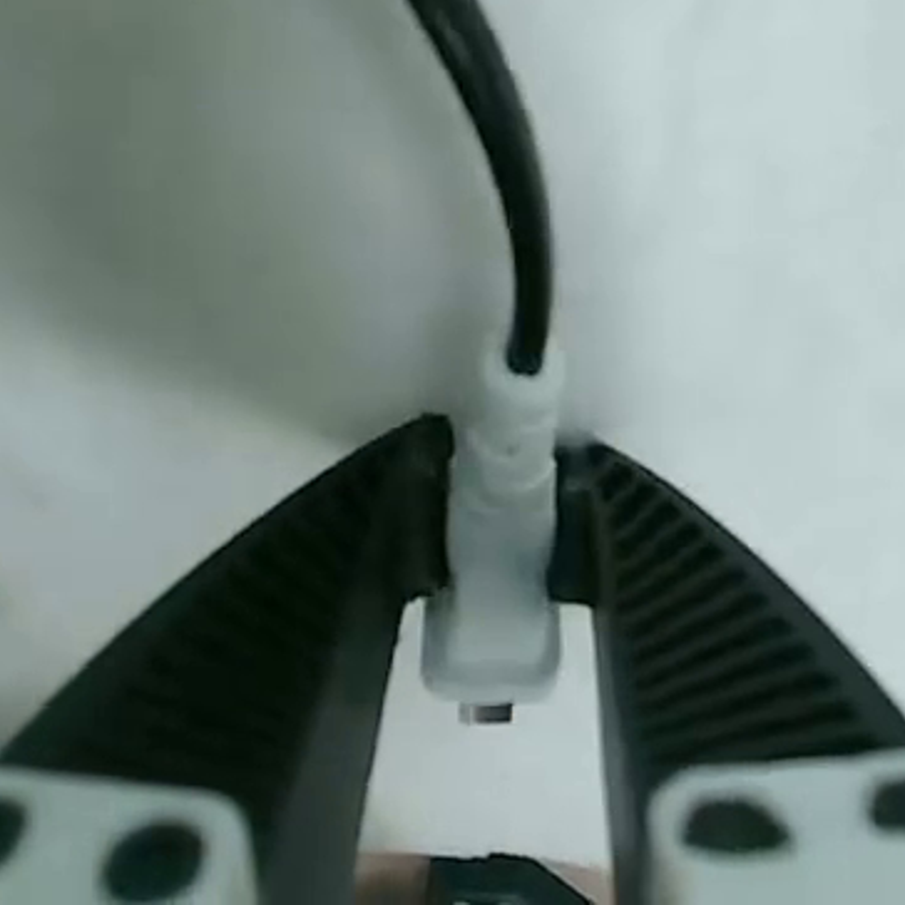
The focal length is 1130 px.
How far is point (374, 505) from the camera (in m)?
0.115
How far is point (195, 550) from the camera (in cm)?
14.5
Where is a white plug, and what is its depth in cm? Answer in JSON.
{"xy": [491, 573], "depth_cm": 12.4}
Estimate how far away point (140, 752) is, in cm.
8.4
